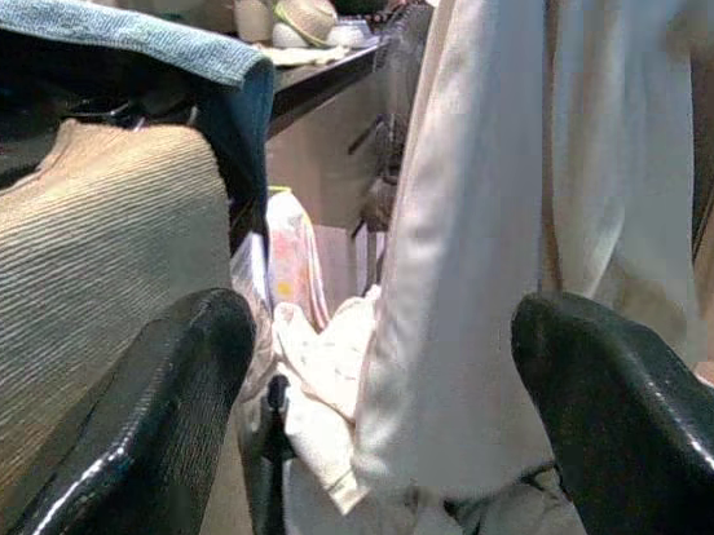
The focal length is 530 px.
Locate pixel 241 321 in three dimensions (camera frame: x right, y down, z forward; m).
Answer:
(-0.022, 0.010, 0.100)

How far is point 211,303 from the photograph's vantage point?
9.2 centimetres

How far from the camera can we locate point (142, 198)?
0.702 ft

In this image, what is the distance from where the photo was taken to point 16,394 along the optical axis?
0.498ft

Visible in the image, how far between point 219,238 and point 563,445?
0.214 metres

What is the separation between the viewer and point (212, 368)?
0.271ft

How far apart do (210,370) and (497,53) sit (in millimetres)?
218

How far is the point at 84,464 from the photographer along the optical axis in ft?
0.185

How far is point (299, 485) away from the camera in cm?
36.5

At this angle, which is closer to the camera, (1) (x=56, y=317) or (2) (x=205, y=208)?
(1) (x=56, y=317)

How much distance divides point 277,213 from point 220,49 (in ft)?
1.511

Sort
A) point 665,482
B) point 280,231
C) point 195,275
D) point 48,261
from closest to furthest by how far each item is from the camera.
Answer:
point 665,482, point 48,261, point 195,275, point 280,231

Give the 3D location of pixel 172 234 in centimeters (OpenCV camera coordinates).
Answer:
(-8.3, -1.5, 23.3)

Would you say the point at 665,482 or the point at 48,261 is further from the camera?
the point at 48,261

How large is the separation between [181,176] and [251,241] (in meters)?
0.116

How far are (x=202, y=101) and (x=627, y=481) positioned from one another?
0.273 meters

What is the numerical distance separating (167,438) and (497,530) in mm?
371

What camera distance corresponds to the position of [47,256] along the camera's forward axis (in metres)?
0.166

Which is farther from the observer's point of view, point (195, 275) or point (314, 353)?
point (314, 353)

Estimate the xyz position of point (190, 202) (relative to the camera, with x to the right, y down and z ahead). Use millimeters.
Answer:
(-78, -31, 243)

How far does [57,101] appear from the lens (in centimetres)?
27.8

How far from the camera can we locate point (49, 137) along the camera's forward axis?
0.256 m

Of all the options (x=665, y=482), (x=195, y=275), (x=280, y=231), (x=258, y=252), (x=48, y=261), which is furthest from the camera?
(x=280, y=231)
